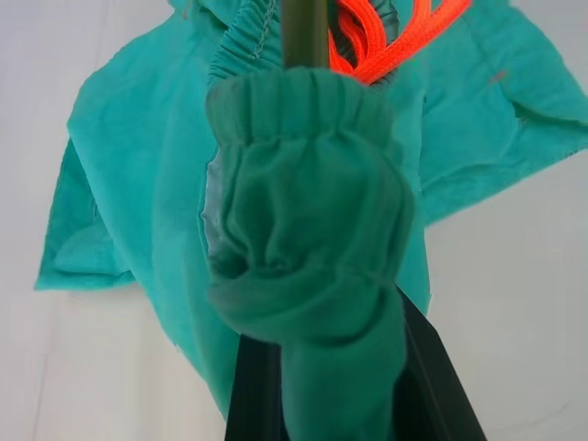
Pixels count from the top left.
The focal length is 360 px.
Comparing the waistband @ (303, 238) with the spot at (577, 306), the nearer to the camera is the waistband @ (303, 238).
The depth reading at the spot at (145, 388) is 186 mm.
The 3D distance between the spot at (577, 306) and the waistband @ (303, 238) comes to 147 mm.
